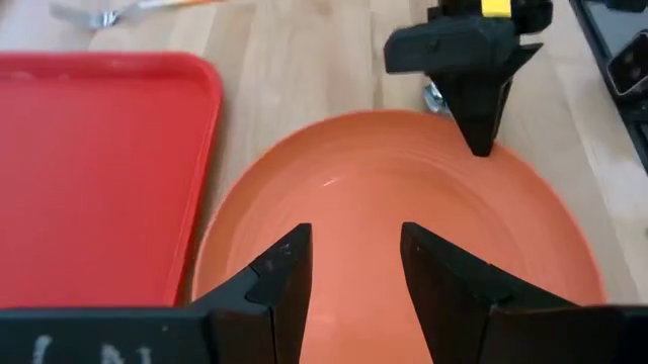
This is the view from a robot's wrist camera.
Operator: For the part of the tray at (x=108, y=114) to be deleted by the crop, which half of the frame should be trimmed off, left or right?
Robot: Left.
Operator: Cropping away the half of the image with the part of the tray at (x=108, y=114), which half would be kept, left or right?
Robot: Right.
